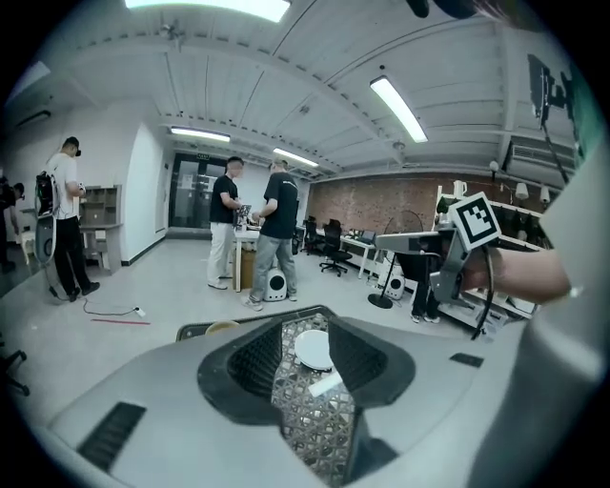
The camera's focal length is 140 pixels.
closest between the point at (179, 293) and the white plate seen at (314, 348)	the white plate seen at (314, 348)
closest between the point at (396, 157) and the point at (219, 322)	the point at (219, 322)
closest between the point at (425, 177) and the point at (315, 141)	the point at (425, 177)
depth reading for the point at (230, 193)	5.4 ft
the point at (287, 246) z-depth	5.2 ft
